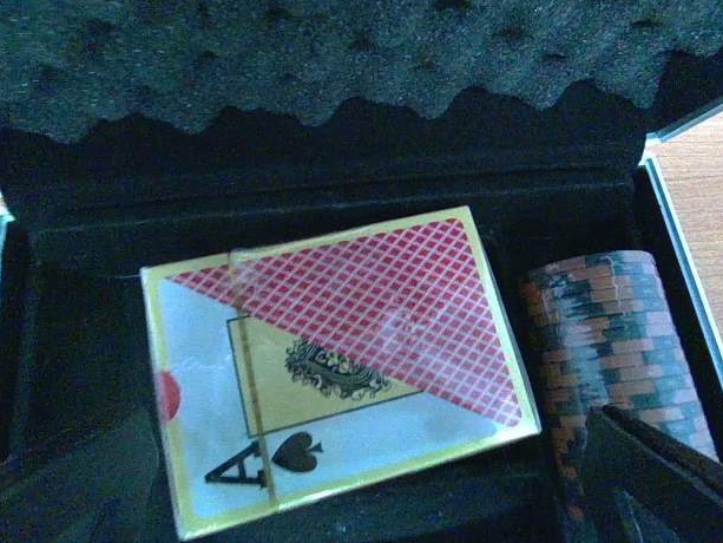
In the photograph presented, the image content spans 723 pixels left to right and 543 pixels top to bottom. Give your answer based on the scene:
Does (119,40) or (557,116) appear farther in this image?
(557,116)

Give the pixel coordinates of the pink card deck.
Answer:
(336, 364)

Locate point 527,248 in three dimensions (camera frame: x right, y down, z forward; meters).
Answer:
(0.054, -0.008, 0.151)

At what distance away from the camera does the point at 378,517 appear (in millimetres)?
131

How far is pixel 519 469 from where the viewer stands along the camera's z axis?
13.1 centimetres

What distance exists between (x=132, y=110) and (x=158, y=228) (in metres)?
0.032

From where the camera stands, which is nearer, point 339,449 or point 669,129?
point 339,449

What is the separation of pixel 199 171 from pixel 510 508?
12.9cm

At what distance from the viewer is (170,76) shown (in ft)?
0.349

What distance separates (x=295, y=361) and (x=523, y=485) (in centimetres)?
7.6

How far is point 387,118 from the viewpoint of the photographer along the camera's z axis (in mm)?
131

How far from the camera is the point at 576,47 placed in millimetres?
111

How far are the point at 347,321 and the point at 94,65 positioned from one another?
8.2cm

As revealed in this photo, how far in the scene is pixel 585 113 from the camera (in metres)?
0.137

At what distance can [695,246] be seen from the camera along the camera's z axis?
6.96 inches

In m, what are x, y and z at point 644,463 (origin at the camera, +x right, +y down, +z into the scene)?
(0.043, 0.029, 0.070)

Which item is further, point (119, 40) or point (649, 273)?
point (649, 273)

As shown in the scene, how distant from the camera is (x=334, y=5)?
8.8cm
